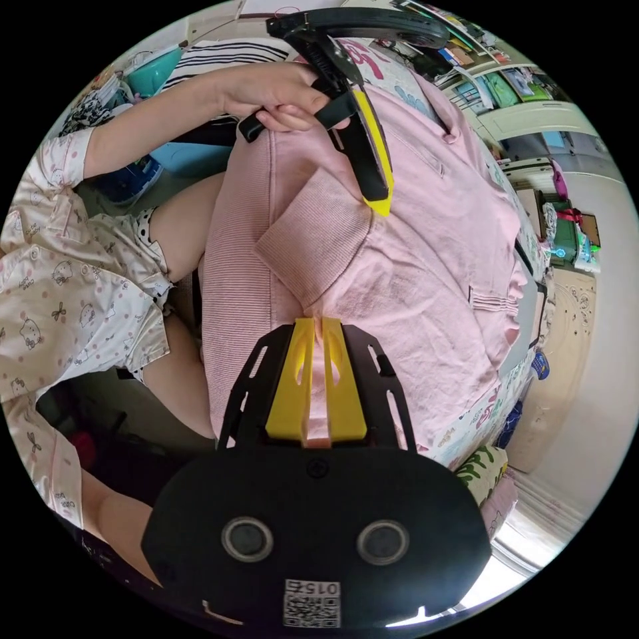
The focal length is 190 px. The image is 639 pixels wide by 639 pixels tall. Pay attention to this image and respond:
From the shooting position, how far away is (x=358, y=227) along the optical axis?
0.209 meters

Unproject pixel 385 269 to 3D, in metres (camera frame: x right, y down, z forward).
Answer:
(0.095, -0.074, 0.245)

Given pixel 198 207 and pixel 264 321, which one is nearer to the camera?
pixel 264 321

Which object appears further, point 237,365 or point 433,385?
point 433,385

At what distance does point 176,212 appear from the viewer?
1.183 ft

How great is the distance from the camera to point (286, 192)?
7.41 inches

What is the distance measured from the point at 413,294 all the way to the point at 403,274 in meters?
0.039

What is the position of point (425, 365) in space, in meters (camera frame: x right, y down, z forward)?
(0.217, 0.084, 0.332)

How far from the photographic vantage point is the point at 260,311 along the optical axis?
0.707 feet

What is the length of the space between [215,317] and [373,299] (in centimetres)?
21.1

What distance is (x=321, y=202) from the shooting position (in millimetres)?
186

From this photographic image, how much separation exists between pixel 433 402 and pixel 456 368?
10.0cm

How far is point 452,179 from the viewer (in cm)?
25.5

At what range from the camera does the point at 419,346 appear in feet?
1.026

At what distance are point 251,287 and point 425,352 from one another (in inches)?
12.65

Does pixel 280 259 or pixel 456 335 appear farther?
pixel 456 335

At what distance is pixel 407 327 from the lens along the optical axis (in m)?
0.289

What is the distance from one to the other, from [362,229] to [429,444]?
0.545 m

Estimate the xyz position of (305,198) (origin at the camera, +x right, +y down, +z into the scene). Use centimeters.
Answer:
(-1.2, -13.8, 18.1)

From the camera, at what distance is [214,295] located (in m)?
0.212

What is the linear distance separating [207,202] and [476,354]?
2.643ft
